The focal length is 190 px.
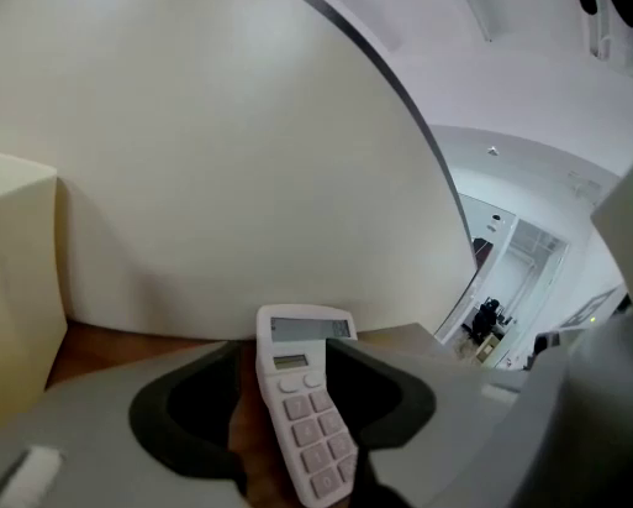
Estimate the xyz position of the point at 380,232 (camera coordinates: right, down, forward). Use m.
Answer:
(0.065, -0.021, 0.186)

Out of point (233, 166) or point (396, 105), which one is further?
point (396, 105)

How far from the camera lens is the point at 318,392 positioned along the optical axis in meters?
0.128

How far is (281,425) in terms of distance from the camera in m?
0.104

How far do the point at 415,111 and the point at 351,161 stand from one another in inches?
3.49

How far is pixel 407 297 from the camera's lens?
0.328 m

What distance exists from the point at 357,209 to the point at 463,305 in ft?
12.029

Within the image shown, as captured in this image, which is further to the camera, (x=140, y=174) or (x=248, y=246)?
(x=248, y=246)

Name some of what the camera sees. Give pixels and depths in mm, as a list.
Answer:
- calculator [306, 414]: 114 mm

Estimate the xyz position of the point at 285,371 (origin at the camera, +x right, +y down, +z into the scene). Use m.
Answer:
(-0.022, 0.091, 0.129)

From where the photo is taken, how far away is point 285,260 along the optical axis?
13.9 cm

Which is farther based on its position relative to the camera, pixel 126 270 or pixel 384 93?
pixel 384 93

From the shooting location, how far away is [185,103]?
6.0 cm

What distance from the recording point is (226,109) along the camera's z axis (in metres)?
0.071

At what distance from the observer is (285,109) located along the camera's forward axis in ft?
0.283

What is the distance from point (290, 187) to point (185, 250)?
7.5cm

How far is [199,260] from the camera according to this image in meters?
0.102

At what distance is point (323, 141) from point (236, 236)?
82 millimetres
